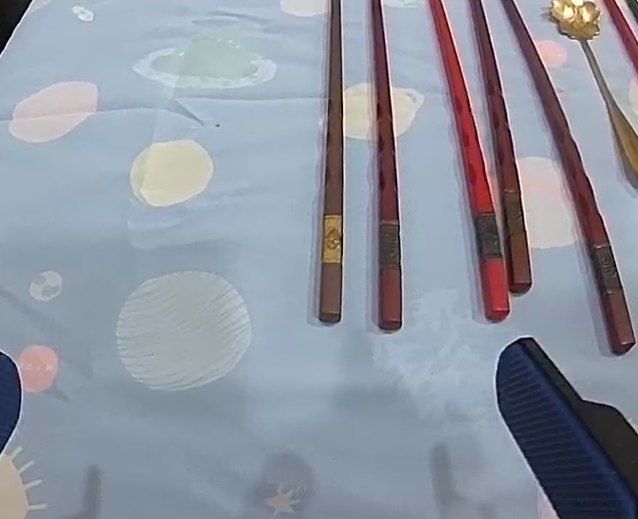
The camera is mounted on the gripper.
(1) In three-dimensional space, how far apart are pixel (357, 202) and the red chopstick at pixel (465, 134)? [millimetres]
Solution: Somewhere around 54 millimetres.
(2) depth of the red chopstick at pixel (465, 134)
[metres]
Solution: It's roughly 0.228 metres from the lens.
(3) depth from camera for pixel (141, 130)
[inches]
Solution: Looks like 9.8 inches.
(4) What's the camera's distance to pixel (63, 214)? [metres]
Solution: It's 0.228 metres away.
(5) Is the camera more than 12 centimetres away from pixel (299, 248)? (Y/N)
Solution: Y
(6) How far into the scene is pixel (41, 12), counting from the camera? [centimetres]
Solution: Maybe 31.0 centimetres.
